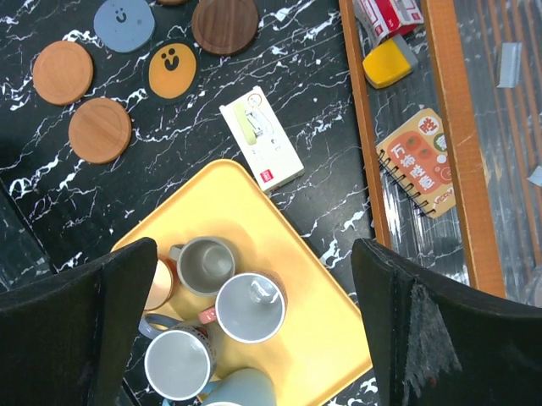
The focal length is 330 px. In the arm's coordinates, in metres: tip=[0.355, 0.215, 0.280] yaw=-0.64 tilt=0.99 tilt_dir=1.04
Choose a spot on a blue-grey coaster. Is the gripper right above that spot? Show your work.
Blue-grey coaster: pixel (124, 23)
Going straight down, the gripper lands at: (294, 241)
Error right in the picture ≈ -0.227 m
Error up in the picture ≈ 0.296 m
Picture right, in the arm's axes = (cos(yaw), sin(yaw)) = (cos(-0.64), sin(-0.64)) = (0.802, -0.597)
Picture up, in the arm's axes = (-sin(yaw), cos(yaw)) = (0.597, 0.802)
Move = error right × picture right + error up × picture up = -0.227 × (0.802, -0.597) + 0.296 × (0.597, 0.802) = (-0.005, 0.373) m
New position = tip + move = (0.355, 0.215) + (-0.005, 0.373) = (0.350, 0.588) m
Length of the move = √((-0.005)² + 0.373²) = 0.373 m
Lined up (within 0.02 m)? 0.373 ≥ 0.02, so no
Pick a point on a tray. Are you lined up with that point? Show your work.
Tray: pixel (317, 354)
Going straight down, the gripper lands at: (294, 241)
Error right in the picture ≈ 0.025 m
Error up in the picture ≈ -0.134 m
Picture right, in the arm's axes = (cos(yaw), sin(yaw)) = (cos(-0.64), sin(-0.64)) = (0.802, -0.597)
Picture up, in the arm's axes = (-sin(yaw), cos(yaw)) = (0.597, 0.802)
Move = error right × picture right + error up × picture up = 0.025 × (0.802, -0.597) + (-0.134) × (0.597, 0.802) = (-0.060, -0.122) m
New position = tip + move = (0.355, 0.215) + (-0.060, -0.122) = (0.295, 0.093) m
Length of the move = √((-0.060)² + (-0.122)²) = 0.136 m
Lined up (within 0.02 m)? 0.136 ≥ 0.02, so no
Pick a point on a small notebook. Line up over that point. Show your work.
Small notebook: pixel (412, 156)
Going straight down, the gripper lands at: (294, 241)
Error right in the picture ≈ 0.136 m
Error up in the picture ≈ 0.095 m
Picture right, in the arm's axes = (cos(yaw), sin(yaw)) = (cos(-0.64), sin(-0.64)) = (0.802, -0.597)
Picture up, in the arm's axes = (-sin(yaw), cos(yaw)) = (0.597, 0.802)
Move = error right × picture right + error up × picture up = 0.136 × (0.802, -0.597) + 0.095 × (0.597, 0.802) = (0.166, -0.005) m
New position = tip + move = (0.355, 0.215) + (0.166, -0.005) = (0.521, 0.210) m
Length of the move = √(0.166² + (-0.005)²) = 0.166 m
Lined up already (within 0.02 m)? 0.166 ≥ 0.02, so no
